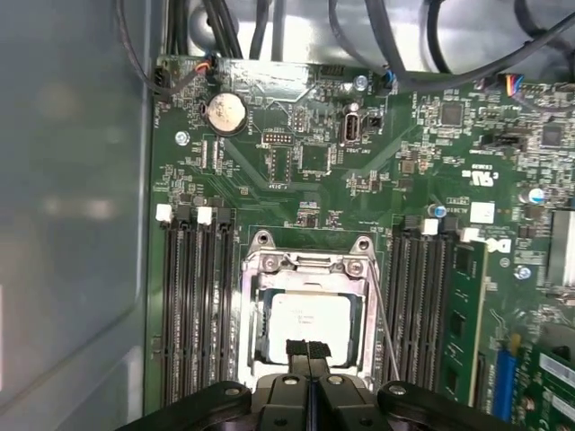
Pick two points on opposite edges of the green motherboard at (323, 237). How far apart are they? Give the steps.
Real span ≈ 22.8 cm
Endpoints: (149, 235), (551, 241)
Apparent span = √((551 - 149)² + (241 - 235)²) = 402 px
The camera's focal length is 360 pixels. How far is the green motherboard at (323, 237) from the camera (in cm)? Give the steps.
Depth = focal length × real span / apparent span = 360 × 22.8 / 402 = 20.4 cm
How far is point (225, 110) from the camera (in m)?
0.187
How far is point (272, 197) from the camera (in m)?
0.197
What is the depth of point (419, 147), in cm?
19.8
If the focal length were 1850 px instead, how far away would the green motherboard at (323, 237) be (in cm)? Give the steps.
Depth = focal length × real span / apparent span = 1850 × 22.8 / 402 = 104.9 cm
